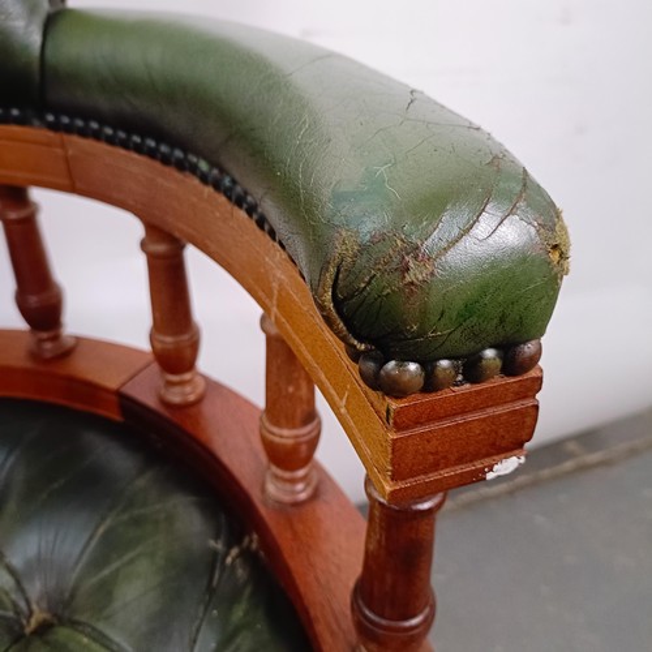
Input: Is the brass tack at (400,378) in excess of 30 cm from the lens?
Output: Yes.
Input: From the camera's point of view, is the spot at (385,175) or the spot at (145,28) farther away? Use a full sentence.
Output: Out of the spot at (145,28) and the spot at (385,175), the one further from the camera is the spot at (145,28).
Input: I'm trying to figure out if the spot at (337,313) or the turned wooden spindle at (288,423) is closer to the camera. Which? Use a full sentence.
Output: Comparing the spot at (337,313) with the turned wooden spindle at (288,423), the nearer to the camera is the spot at (337,313).
